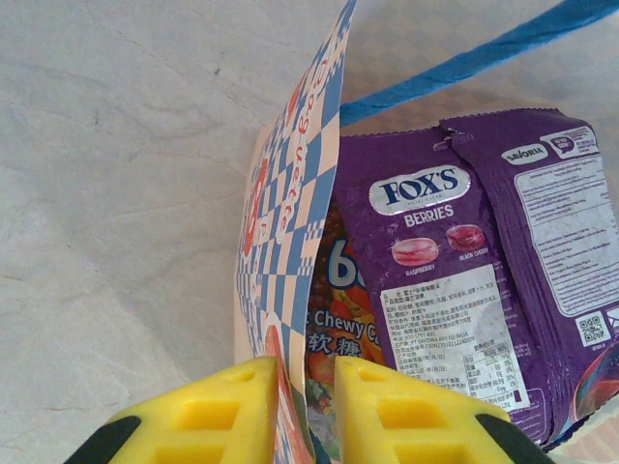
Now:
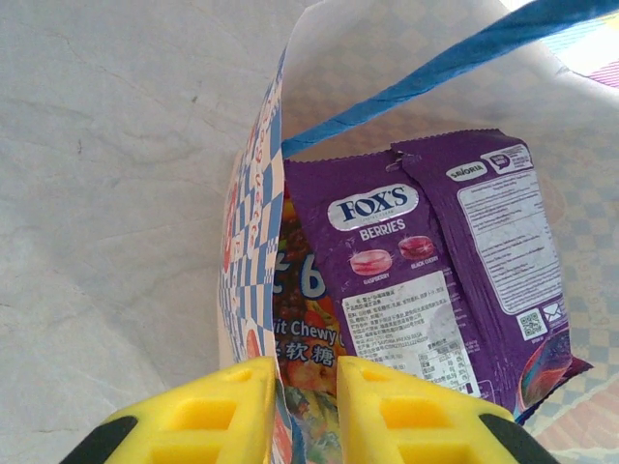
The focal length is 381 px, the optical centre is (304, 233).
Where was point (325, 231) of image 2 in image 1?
[365, 215]
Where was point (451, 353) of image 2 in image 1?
[499, 356]
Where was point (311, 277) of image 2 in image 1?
[340, 265]
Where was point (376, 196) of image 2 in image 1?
[423, 178]
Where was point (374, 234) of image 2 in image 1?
[420, 220]
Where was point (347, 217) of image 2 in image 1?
[391, 201]
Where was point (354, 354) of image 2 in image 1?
[390, 352]
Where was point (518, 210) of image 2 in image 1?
[582, 200]
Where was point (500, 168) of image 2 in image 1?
[563, 152]
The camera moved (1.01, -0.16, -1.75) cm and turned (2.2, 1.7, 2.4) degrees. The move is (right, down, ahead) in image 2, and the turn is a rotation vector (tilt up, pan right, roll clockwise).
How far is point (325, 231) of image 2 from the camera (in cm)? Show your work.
Match in image 1: (365, 215)
Lens distortion: small
Corrected for the turn = (365, 215) rotated by (-2.2, -1.7, -2.4) degrees = (353, 227)
Shift in x = 353 - 325 = 28 px
Pixels from centre = 353 - 304 = 49 px
Depth = (focal length * move right - pixels from centre * move ahead) / shift = (381 * 1.01 - 49 * (-1.75)) / 28 = (384.81 - (-85.75)) / 28 = 470.56 / 28 = 16.8 cm
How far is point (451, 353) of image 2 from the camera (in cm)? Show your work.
Match in image 1: (499, 356)
Lens distortion: small
Corrected for the turn = (499, 356) rotated by (-2.2, -1.7, -2.4) degrees = (493, 362)
Shift in x = 493 - 451 = 42 px
Pixels from centre = 493 - 304 = 189 px
Depth = (focal length * move right - pixels from centre * move ahead) / shift = (381 * 1.01 - 189 * (-1.75)) / 42 = (384.81 - (-330.75)) / 42 = 715.56 / 42 = 17.0 cm
